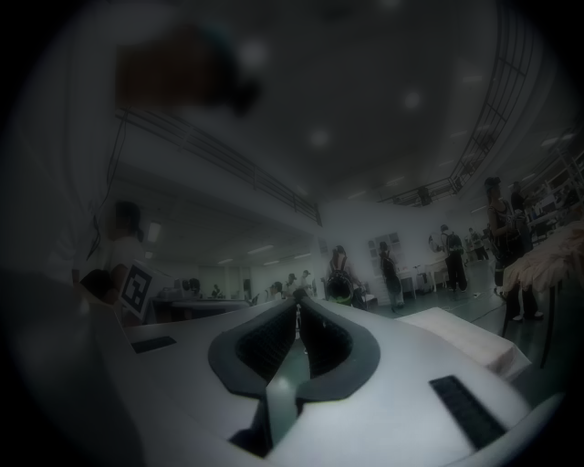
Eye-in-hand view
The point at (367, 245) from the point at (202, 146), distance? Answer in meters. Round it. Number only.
4.6
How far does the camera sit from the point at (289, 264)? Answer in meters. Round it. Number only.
6.9
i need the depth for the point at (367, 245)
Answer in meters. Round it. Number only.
3.9
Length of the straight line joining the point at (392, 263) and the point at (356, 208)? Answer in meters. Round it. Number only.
2.2
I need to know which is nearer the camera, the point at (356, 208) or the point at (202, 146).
point at (202, 146)
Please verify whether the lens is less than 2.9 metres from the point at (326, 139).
no
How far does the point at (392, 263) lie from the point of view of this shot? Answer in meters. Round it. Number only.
2.8
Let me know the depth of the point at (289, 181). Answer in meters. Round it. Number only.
4.6
